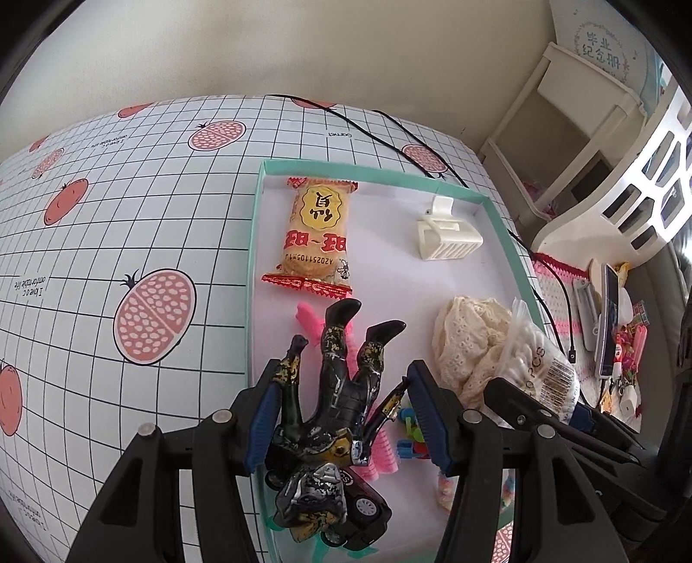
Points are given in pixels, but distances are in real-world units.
**How far off is point <121, 357> from point <283, 374>? A rough figure will do.**
12 cm

**Is point <421, 121> in front of point <371, 324>, as seen from the camera?**
No

**please estimate depth for point <396, 118>
A rough figure will do.**
34 cm

**How far does the camera sit from point <283, 374>? A rough figure will do.**
10 cm

